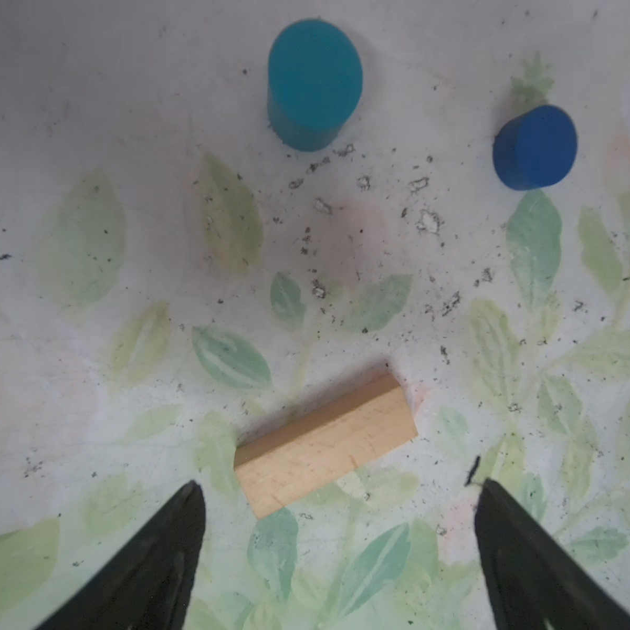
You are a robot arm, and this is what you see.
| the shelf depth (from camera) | Not in view. |
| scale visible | No. |
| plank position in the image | (324, 442) |
